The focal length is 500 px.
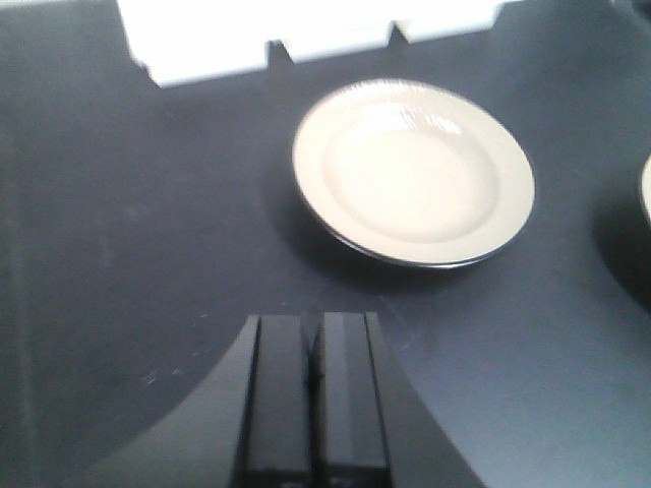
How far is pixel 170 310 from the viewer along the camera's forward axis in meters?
0.417

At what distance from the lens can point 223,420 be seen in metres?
0.082

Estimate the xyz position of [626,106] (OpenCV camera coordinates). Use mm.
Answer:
(384, -142, 621)

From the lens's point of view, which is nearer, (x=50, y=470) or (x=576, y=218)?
(x=50, y=470)

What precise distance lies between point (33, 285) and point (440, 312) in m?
0.346

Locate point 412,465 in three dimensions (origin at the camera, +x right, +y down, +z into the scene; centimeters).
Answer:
(1.5, 3.6, 7.6)

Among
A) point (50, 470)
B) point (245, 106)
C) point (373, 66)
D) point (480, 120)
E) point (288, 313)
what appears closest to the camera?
point (50, 470)

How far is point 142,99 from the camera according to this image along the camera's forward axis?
1.901 ft

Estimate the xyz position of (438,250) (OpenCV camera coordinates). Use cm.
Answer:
(10.1, 2.3, 40.2)

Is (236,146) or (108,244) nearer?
(108,244)

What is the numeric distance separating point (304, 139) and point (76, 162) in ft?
0.791

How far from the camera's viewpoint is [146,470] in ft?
0.226

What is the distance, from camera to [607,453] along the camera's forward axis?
361 mm

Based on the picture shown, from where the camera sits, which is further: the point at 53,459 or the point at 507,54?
the point at 507,54

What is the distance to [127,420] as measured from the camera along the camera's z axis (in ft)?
1.182

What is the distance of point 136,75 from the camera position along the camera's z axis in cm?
60.2

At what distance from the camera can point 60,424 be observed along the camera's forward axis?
1.177 feet

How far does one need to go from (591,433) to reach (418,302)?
155 millimetres

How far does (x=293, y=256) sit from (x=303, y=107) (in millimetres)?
200

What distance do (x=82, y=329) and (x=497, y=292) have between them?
34.9cm

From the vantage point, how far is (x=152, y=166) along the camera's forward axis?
518 millimetres

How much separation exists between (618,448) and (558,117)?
380 millimetres

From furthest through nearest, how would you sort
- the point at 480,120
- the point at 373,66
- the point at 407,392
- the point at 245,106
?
the point at 373,66 > the point at 245,106 > the point at 480,120 > the point at 407,392
